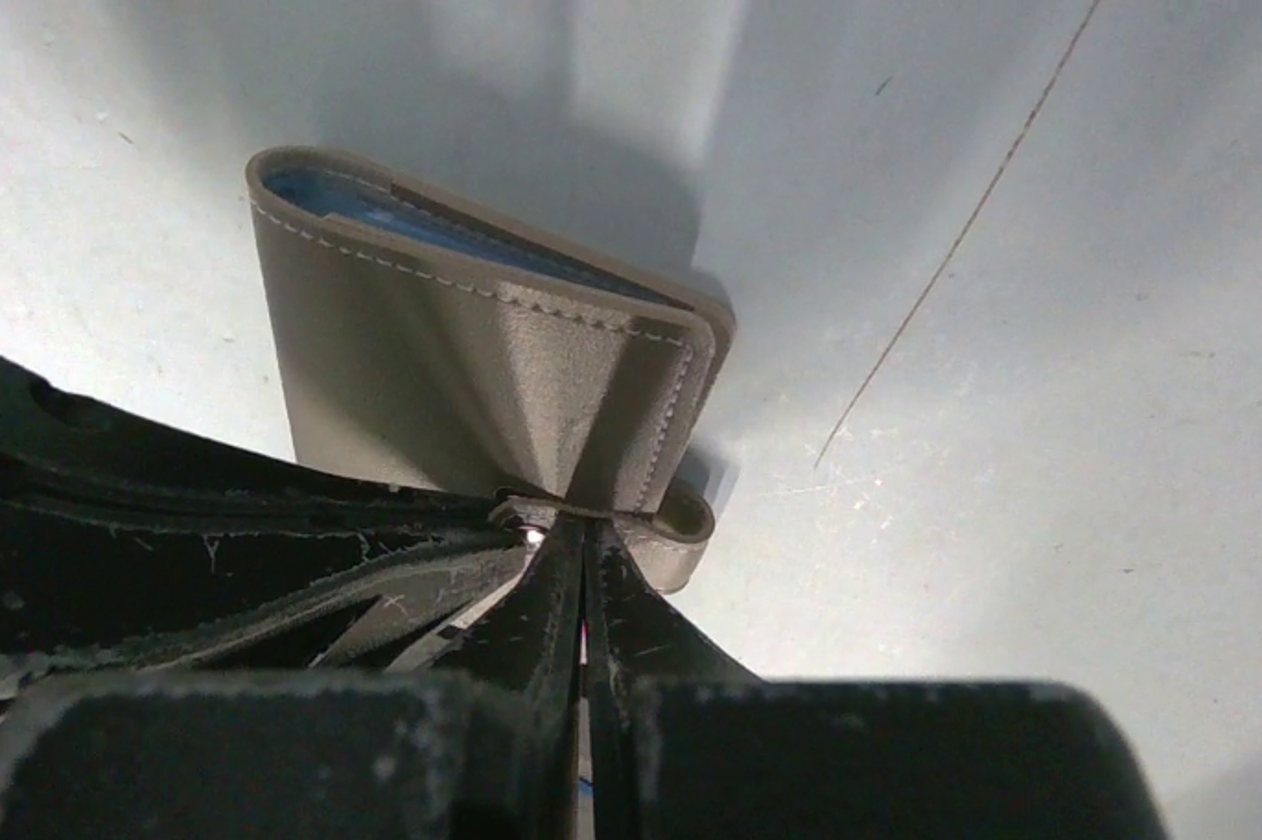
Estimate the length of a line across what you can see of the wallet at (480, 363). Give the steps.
Real span ≈ 7.4 cm
Edge pixels: (265, 288), (687, 436)
Span in the image = √((687 - 265)² + (436 - 288)²) = 447 px
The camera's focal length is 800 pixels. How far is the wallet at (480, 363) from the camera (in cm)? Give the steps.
Distance from the camera = focal length · real span / span in the image = 800 · 7.4 / 447 = 13.2 cm
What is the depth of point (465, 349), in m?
0.12
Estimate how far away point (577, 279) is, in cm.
12.1
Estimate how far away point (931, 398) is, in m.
0.12
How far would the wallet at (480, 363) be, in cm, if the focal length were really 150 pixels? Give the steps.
Distance from the camera = focal length · real span / span in the image = 150 · 7.4 / 447 = 2.5 cm
